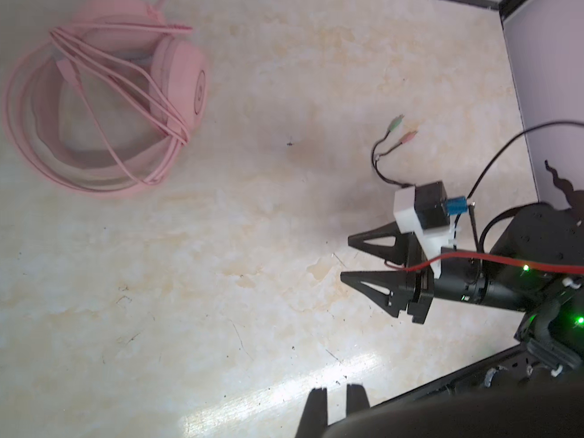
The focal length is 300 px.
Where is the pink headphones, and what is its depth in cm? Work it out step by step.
Location: (118, 32)
Opposite edges: (13, 143), (203, 55)
Size in the image = √((203 - 13)² + (143 - 55)²) = 209 px
Actual size ≈ 24.3 cm
Distance = focal length × actual size / size in the image = 300 × 24.3 / 209 = 34.9 cm
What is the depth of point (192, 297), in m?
0.40
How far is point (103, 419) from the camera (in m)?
0.35
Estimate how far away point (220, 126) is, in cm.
44.1
